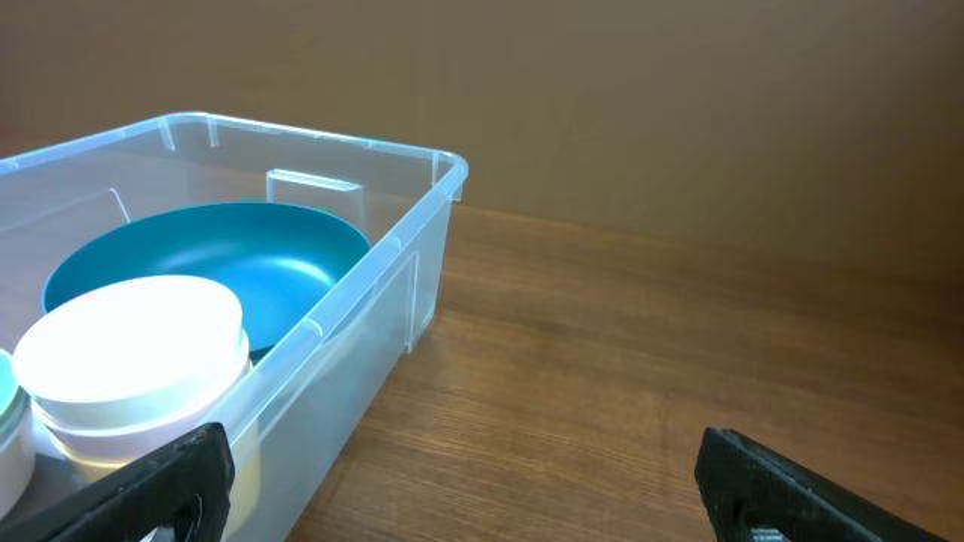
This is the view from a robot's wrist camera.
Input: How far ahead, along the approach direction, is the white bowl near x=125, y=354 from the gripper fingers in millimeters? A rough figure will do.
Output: 78 millimetres
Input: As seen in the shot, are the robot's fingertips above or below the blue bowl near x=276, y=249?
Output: below
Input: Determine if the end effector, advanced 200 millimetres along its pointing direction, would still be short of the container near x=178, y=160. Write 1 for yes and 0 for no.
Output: 1
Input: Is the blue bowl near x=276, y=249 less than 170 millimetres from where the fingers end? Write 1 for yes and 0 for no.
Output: 0
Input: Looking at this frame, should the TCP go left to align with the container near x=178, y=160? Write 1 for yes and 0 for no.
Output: 1
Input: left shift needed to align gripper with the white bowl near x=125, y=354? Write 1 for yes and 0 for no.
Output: 1
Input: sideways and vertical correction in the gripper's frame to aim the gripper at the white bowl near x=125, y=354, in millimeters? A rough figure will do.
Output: left: 131 millimetres / down: 32 millimetres
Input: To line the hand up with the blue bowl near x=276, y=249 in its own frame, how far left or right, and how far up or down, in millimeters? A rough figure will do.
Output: left: 175 millimetres / down: 87 millimetres
